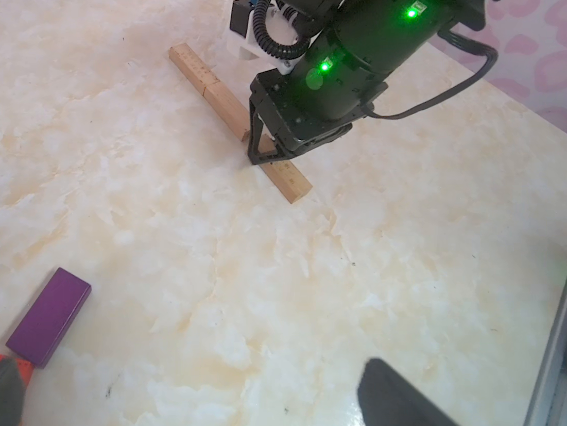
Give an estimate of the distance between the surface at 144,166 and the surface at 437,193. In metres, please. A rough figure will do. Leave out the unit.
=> 0.34
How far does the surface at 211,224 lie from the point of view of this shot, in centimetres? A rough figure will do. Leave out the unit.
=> 32
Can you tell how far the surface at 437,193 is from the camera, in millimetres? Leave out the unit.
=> 461
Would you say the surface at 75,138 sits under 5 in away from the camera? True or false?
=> false
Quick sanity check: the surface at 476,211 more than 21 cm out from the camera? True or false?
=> true
